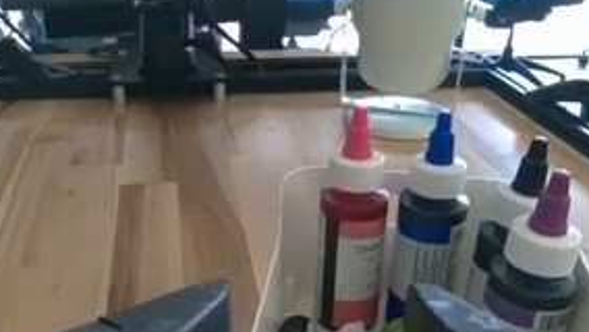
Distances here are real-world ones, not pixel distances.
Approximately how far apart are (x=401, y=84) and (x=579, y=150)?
0.172 m

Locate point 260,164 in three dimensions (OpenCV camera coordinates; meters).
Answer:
(-0.029, -0.001, 0.569)

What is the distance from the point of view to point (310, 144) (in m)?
0.615

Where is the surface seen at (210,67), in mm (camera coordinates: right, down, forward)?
(-92, -107, 737)

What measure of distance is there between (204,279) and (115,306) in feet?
0.186

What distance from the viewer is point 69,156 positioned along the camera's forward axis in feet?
1.868

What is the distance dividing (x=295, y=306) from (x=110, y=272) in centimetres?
12.2

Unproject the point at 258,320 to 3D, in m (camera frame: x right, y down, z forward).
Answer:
(-0.016, 0.065, 0.282)

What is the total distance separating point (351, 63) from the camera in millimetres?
800

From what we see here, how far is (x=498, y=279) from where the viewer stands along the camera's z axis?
27.4cm

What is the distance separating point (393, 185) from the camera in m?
0.346

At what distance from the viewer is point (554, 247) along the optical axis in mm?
260

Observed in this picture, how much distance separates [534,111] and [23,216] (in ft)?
1.645

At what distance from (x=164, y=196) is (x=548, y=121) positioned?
1.287ft

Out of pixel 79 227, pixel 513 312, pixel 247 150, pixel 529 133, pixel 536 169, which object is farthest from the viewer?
pixel 529 133

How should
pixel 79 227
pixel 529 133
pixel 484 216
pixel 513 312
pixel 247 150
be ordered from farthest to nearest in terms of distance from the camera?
pixel 529 133 > pixel 247 150 > pixel 79 227 > pixel 484 216 > pixel 513 312

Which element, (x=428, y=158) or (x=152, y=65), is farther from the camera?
(x=152, y=65)

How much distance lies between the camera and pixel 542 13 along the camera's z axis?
125.26 inches

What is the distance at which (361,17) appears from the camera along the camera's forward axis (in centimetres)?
61.2

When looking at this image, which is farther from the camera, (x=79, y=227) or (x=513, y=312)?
(x=79, y=227)

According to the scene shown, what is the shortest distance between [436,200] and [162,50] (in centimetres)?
46.4

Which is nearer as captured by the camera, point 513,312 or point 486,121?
point 513,312

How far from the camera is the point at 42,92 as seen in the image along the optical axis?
2.321 feet
